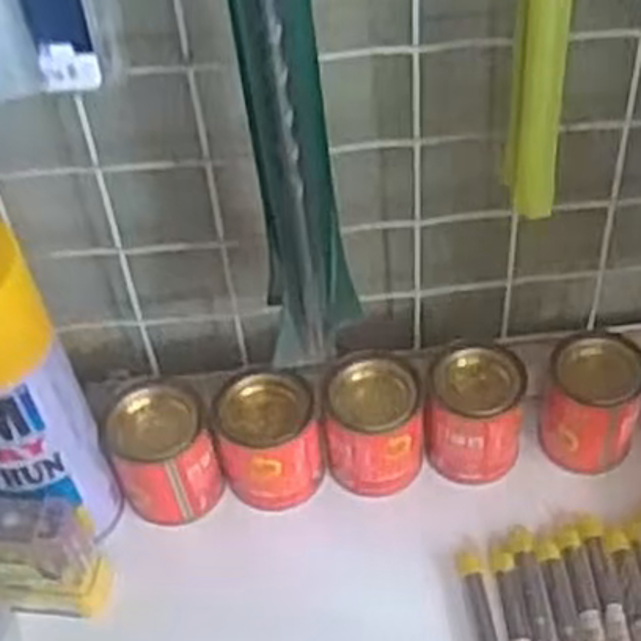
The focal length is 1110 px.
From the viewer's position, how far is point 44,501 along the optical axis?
0.566 m

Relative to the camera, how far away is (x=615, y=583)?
583 mm

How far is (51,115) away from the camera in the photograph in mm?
566

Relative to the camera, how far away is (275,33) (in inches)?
17.63

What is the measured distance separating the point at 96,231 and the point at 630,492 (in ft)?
1.090

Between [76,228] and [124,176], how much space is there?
58 mm

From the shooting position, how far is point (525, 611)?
576mm

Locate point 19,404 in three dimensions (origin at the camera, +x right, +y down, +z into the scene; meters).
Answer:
(-0.136, 0.040, 0.528)

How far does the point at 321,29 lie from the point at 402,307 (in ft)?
0.627

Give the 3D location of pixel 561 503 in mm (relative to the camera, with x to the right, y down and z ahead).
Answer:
(142, 107, 635)

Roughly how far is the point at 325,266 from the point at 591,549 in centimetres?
22.1

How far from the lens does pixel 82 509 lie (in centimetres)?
59.9

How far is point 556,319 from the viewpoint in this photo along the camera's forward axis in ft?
2.264

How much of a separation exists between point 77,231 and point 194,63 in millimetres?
133

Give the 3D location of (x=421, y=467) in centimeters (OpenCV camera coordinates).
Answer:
(6.0, 8.7, 65.2)

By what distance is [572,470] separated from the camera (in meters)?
0.629

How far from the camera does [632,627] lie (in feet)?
1.852
